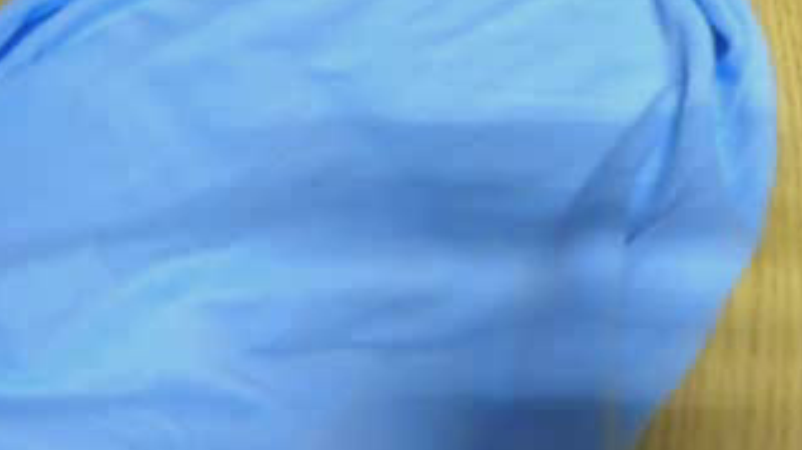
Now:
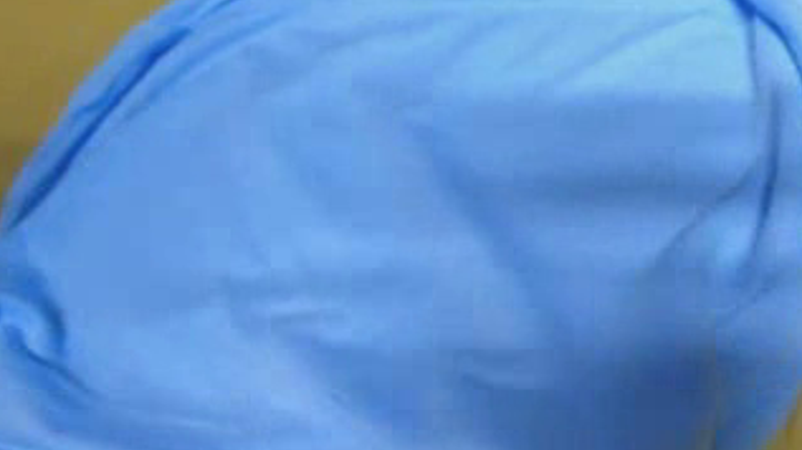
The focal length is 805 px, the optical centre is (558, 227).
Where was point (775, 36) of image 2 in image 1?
out of view
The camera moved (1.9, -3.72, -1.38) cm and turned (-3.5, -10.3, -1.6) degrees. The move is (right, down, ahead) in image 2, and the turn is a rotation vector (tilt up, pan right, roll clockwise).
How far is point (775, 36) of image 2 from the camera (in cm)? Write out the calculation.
In image 1: out of view, so can't triangulate
Depth ≈ 28.4 cm
